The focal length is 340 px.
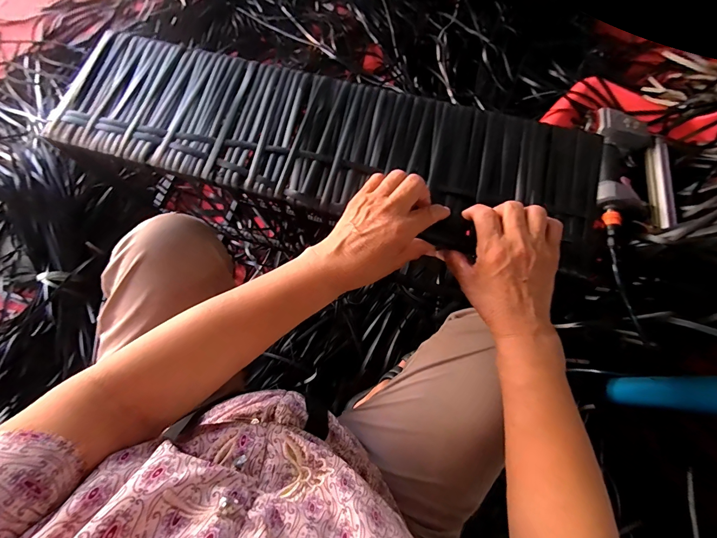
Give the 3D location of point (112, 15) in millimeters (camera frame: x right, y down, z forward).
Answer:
(-846, -874, 1175)

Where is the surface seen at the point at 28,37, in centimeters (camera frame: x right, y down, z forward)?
(-117.3, -82.6, 121.5)

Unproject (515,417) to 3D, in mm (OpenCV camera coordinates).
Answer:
(146, 137, 316)

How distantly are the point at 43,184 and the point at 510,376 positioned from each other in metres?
1.18

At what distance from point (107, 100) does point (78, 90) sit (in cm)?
6.0

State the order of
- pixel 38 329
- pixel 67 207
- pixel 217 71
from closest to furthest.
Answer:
pixel 217 71
pixel 38 329
pixel 67 207

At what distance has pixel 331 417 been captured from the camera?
41.6cm

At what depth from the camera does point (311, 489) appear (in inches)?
10.49

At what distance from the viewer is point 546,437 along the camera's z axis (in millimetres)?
297

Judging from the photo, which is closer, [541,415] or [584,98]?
[541,415]

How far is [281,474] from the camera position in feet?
0.90

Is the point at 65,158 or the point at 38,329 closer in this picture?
the point at 38,329

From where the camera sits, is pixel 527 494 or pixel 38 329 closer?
pixel 527 494

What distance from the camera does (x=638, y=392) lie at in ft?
2.28

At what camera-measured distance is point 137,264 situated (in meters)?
0.41

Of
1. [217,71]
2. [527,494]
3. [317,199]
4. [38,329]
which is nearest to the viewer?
[527,494]

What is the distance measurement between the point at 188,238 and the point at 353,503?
0.35 m

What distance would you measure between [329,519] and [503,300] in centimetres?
23.4

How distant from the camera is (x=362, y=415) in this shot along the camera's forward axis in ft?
1.53

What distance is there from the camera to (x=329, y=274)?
0.33 metres

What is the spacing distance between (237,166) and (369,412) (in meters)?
0.36

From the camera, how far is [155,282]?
0.41m

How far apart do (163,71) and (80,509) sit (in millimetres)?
499
